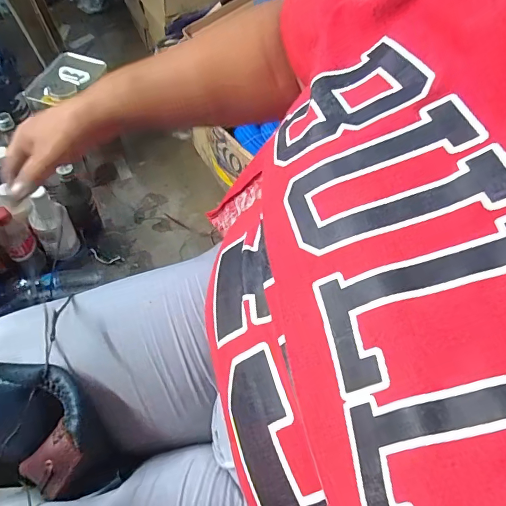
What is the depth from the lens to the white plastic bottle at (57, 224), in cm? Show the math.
Edges: (33, 192), (72, 259)
True span parallel to the image plane: about 14.7 cm
Span in pixels = sqrt((72 - 33)^2 + (259 - 192)^2) = 78 px
Focal length: about 410 px
Depth = focal length * true span / span in pixels = 410 * 14.7 / 78 = 77.3 cm
